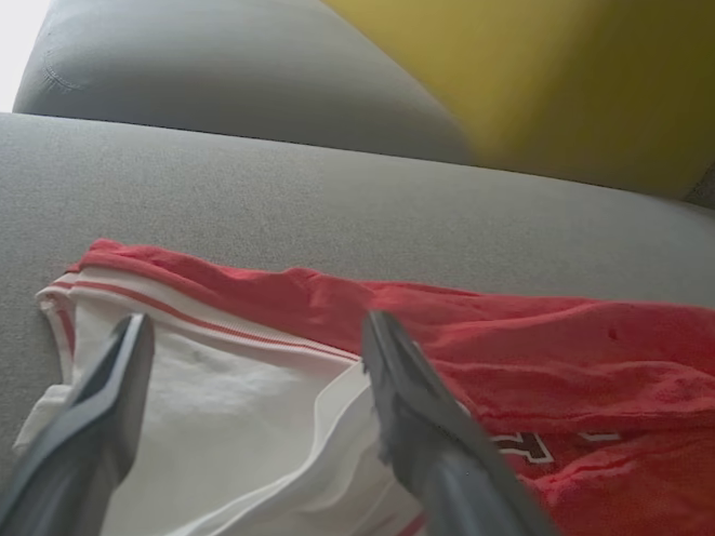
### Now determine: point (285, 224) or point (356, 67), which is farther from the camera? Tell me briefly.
point (356, 67)

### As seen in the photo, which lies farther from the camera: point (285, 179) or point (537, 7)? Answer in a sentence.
It would be point (537, 7).

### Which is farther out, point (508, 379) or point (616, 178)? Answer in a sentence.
That would be point (616, 178).

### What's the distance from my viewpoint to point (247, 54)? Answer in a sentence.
That's 63.9 cm.

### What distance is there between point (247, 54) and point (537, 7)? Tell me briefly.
Straight line: 36.8 cm.

